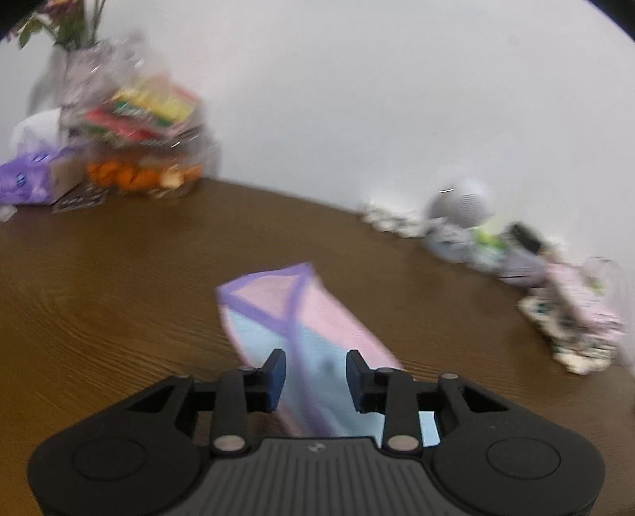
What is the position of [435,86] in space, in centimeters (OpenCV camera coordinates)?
(18.2, -31.2, 36.2)

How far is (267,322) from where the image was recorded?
242 mm

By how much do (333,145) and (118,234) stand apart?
13.52 inches

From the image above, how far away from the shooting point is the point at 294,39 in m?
0.34

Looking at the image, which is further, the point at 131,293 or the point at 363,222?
the point at 363,222

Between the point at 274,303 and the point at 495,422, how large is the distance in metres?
0.22

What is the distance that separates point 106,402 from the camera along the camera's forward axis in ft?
0.49

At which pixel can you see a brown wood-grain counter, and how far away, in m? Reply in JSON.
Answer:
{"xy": [118, 278], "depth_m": 0.236}

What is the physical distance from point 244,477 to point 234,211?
1.247 ft

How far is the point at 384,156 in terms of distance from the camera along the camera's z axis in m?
0.44

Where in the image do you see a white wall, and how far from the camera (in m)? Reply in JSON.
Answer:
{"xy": [397, 99], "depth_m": 0.384}

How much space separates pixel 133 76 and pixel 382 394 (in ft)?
1.53

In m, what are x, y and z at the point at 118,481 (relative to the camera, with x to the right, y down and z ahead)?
(-0.040, 0.039, 0.039)

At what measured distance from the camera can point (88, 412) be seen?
13.8cm

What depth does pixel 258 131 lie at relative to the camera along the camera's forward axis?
17.11 inches

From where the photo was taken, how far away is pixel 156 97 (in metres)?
0.30

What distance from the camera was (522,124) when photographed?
36.6cm

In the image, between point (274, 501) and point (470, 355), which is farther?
point (470, 355)

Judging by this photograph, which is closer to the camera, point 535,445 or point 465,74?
point 535,445
